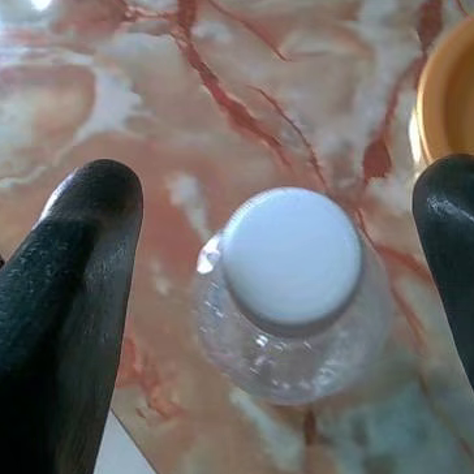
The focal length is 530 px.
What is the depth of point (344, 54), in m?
0.293
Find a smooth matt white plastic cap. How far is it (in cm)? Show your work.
Position in the image: (289, 245)
Opposite edges: (260, 195), (322, 318)
Size in the image = √((322 − 260)² + (318 − 195)²) = 138 px
True size ≈ 2.8 cm
Distance = focal length × true size ÷ size in the image = 530 × 2.8 ÷ 138 = 10.8 cm
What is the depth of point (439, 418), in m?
0.213
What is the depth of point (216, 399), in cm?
22.4
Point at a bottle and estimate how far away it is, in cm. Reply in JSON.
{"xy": [296, 304], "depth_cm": 10.3}
